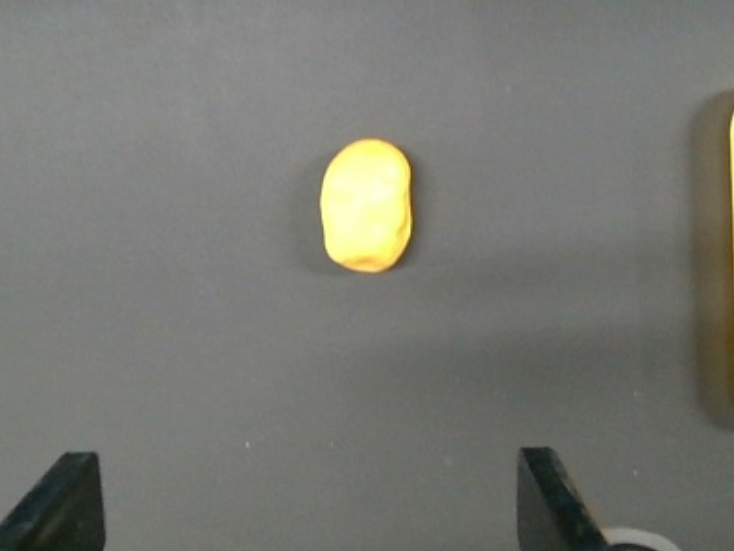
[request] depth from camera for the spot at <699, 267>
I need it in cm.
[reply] 54.2 centimetres
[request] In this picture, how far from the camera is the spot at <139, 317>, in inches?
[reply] 21.8 inches
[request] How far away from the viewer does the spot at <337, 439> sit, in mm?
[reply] 575 millimetres
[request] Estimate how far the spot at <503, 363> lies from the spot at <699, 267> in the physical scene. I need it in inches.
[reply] 6.5 inches
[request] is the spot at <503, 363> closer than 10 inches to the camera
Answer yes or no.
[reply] no
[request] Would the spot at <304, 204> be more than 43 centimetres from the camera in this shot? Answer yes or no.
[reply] yes
